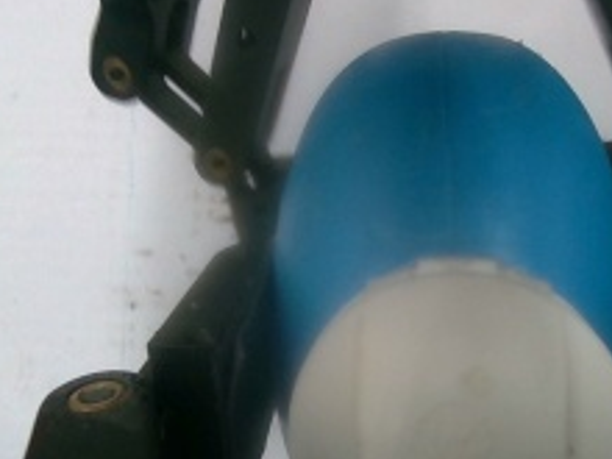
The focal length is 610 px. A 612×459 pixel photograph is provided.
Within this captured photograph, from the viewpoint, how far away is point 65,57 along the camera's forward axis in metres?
0.371

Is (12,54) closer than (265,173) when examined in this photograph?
No

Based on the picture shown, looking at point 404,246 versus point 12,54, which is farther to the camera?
point 12,54

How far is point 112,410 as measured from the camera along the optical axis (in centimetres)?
7.0

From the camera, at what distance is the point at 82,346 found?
0.374 metres

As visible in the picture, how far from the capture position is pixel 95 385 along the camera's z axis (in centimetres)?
7.5

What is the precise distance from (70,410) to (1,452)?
37.1 cm

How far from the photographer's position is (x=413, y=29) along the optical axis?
337 millimetres

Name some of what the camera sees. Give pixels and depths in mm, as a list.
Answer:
- white cap [460,429]: 57 mm

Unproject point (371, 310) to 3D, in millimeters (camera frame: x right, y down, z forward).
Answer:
(7, 9, 65)

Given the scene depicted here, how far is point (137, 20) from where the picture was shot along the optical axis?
10.8 centimetres

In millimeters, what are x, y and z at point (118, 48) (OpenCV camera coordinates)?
(-32, -32, 113)

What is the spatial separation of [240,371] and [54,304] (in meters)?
0.331

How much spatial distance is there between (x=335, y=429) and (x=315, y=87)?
30.2 cm

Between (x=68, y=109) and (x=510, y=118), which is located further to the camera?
(x=68, y=109)

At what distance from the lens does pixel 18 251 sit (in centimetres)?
38.0

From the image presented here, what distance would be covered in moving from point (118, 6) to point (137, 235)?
27.0 cm

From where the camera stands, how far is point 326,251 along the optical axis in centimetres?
7.9
